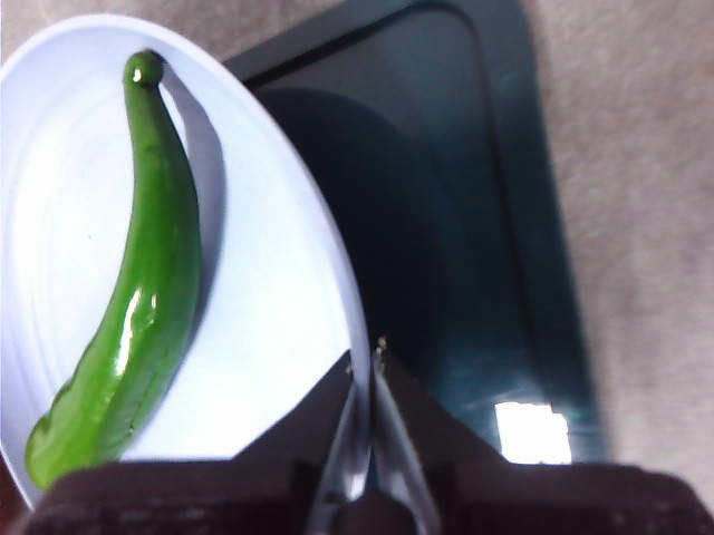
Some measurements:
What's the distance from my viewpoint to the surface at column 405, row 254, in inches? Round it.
Somewhere near 6 in.
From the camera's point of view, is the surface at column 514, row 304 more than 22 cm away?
No
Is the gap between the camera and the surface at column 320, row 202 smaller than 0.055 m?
No
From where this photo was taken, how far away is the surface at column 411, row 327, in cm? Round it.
14 cm, roughly.
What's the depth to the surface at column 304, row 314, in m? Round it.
Its depth is about 0.14 m.
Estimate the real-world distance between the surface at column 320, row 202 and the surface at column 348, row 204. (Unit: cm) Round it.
About 4 cm, straight-line.
